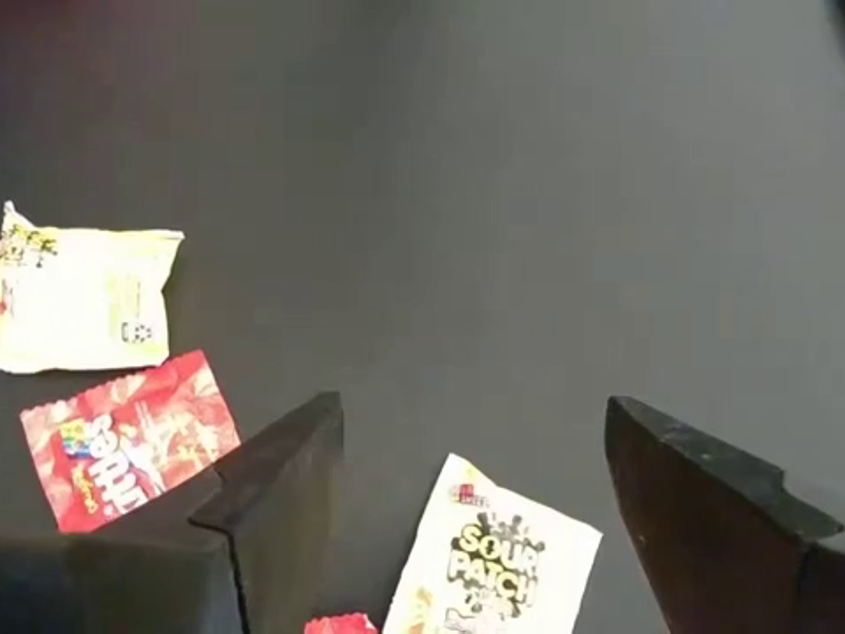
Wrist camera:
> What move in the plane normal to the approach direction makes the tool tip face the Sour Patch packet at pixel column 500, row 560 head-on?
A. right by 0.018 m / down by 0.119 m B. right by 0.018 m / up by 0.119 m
A. right by 0.018 m / down by 0.119 m
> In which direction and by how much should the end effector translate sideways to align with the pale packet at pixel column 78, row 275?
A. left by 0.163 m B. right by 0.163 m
A. left by 0.163 m
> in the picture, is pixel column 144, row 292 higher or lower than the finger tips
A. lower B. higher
B. higher
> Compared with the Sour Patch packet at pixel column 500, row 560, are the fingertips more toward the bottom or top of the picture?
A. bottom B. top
B. top
